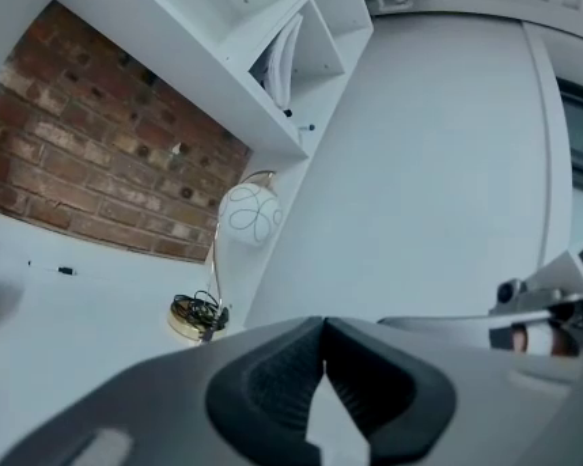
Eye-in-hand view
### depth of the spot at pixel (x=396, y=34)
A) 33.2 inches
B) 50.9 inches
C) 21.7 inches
A) 33.2 inches

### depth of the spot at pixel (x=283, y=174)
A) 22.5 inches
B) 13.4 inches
A) 22.5 inches

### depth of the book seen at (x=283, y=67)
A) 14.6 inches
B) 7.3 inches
A) 14.6 inches

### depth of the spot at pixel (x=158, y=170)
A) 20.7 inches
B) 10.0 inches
A) 20.7 inches

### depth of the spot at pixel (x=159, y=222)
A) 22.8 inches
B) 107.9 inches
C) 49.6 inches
A) 22.8 inches

